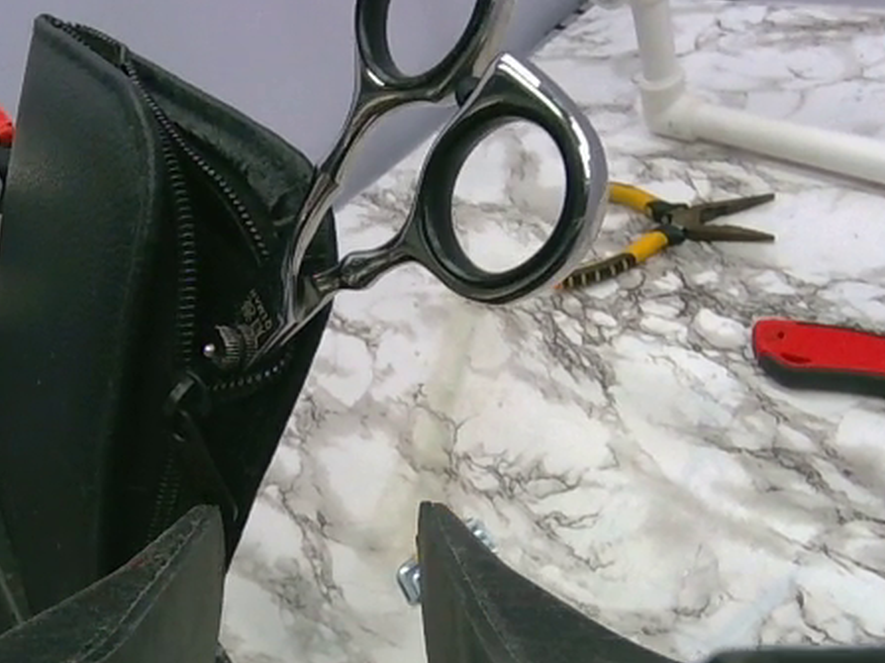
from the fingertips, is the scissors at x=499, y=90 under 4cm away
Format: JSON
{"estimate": false}
